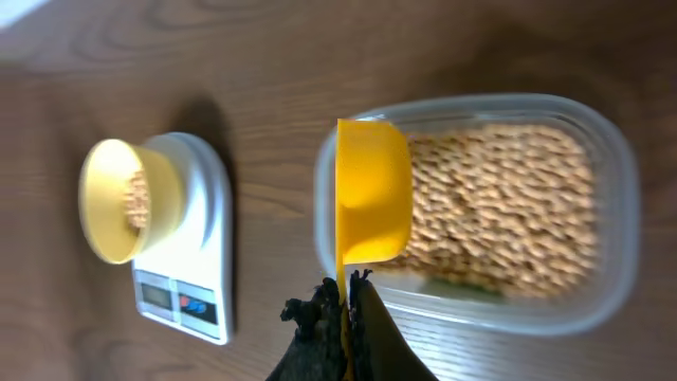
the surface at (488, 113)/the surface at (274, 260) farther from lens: the surface at (274, 260)
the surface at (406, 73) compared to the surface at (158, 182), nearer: the surface at (406, 73)
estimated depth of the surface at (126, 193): 0.370 m
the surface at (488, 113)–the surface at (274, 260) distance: 0.236 m
